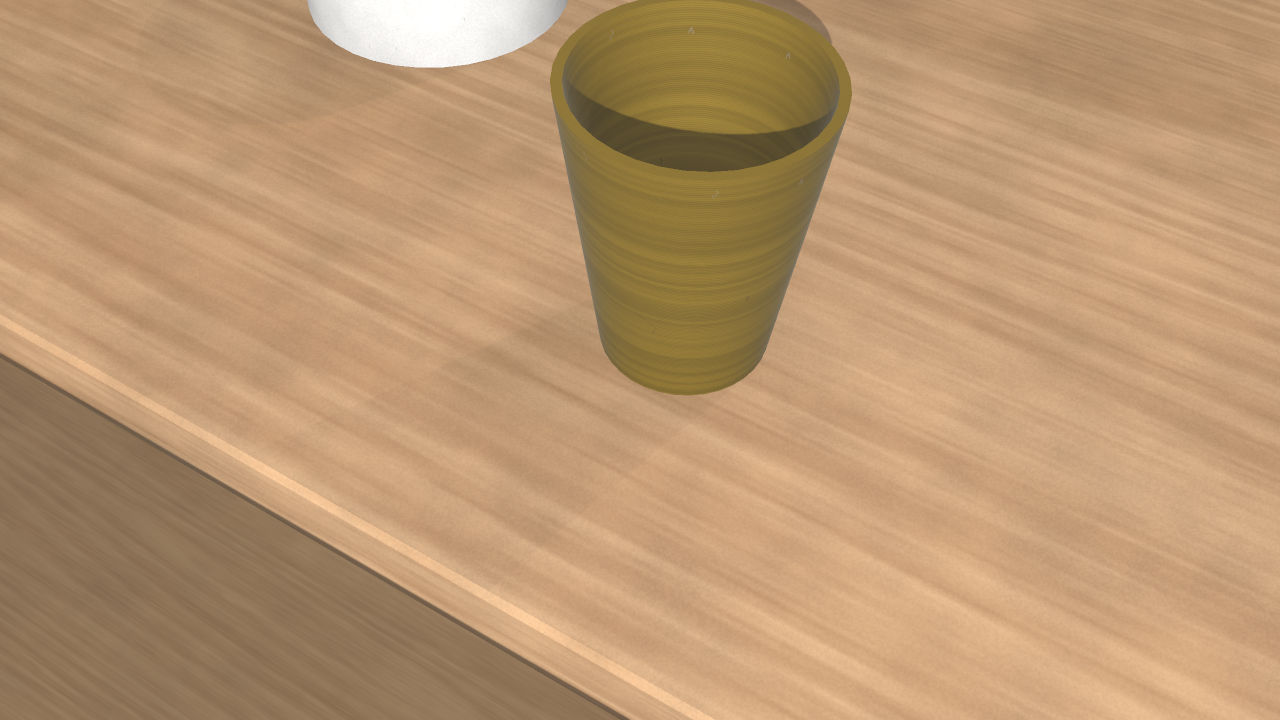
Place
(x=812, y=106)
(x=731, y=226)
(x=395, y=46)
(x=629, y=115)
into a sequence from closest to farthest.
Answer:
(x=731, y=226), (x=812, y=106), (x=629, y=115), (x=395, y=46)

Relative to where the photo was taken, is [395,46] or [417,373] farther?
[395,46]

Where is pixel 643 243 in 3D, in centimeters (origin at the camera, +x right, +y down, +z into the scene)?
(0.1, -2.9, 29.3)

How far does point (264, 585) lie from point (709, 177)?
817 millimetres

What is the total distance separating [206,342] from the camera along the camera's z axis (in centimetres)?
36.0

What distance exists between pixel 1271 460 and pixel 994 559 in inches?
3.66

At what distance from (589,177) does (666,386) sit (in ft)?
0.269

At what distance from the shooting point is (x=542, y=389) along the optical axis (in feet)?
1.148

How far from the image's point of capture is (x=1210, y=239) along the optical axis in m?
0.396

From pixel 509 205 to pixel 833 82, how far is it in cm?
14.1

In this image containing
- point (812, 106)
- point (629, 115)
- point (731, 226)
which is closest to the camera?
point (731, 226)

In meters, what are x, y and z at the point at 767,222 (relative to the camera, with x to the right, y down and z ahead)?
(0.031, -0.034, 0.288)

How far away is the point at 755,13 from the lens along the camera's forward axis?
0.314 meters

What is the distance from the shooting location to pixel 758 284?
311 millimetres

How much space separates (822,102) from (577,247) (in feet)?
0.365

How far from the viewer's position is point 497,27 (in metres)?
0.445

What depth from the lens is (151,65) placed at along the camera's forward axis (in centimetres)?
44.7

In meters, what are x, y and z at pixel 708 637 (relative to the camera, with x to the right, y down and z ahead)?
(0.018, 0.071, 0.299)

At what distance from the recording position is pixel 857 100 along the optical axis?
441mm

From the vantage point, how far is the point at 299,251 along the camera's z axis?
0.385 meters

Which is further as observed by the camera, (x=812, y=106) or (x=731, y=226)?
(x=812, y=106)
